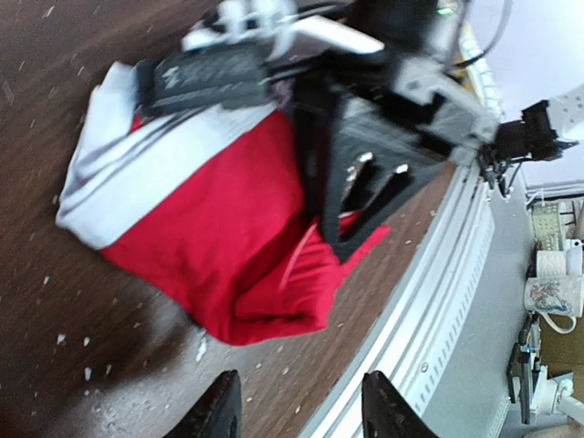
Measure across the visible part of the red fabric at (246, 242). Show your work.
Physical size ≈ 8.2 cm
Opposite edges: (188, 180), (325, 326)
Size in the image = √((325 − 188)² + (326 − 180)²) = 200 px
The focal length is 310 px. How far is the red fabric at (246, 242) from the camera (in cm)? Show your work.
Depth = focal length × physical size / size in the image = 310 × 8.2 / 200 = 12.7 cm
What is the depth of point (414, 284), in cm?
25.9
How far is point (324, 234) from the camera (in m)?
0.151
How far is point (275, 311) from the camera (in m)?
0.132
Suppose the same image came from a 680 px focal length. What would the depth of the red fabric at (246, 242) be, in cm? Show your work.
Depth = focal length × physical size / size in the image = 680 × 8.2 / 200 = 27.9 cm
